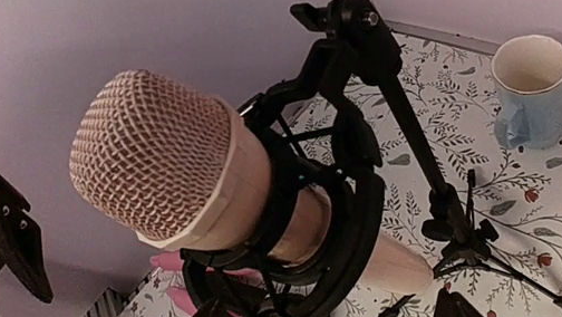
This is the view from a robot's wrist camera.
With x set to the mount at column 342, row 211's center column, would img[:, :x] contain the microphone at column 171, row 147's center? yes
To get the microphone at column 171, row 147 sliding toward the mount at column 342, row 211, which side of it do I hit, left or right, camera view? left
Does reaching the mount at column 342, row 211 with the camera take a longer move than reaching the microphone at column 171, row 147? yes
